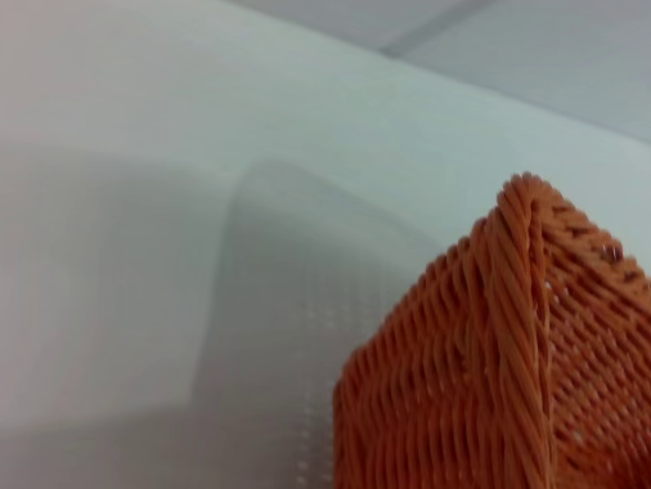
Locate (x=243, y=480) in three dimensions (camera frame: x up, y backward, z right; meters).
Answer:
(-0.080, -0.268, -0.028)

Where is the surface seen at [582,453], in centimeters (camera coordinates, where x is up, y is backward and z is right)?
(-9.4, -35.6, 11.5)

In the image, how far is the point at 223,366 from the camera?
27.7 centimetres

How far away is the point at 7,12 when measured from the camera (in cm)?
26.3

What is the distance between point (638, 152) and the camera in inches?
23.40

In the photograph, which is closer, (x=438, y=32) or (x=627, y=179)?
(x=438, y=32)

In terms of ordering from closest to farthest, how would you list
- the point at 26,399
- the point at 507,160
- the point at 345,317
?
the point at 26,399 < the point at 345,317 < the point at 507,160

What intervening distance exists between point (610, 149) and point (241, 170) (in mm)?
345

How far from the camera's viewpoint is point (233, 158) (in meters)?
0.313

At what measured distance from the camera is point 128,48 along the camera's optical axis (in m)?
0.294

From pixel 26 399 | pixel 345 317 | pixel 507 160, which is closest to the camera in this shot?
pixel 26 399

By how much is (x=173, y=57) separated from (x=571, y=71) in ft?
0.849

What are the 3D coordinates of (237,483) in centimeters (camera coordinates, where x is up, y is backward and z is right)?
(-8.0, -26.6, -3.0)

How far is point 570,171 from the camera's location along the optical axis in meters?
0.512

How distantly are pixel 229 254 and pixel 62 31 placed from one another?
0.323 feet

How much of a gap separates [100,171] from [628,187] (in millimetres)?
417

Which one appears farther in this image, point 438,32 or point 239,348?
point 438,32

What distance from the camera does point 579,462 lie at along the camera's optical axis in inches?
14.10

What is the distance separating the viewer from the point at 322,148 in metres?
0.352

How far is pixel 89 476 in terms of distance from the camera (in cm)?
23.3

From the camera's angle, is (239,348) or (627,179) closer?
(239,348)

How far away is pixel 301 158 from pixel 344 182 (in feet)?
0.083

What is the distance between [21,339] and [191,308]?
61 millimetres
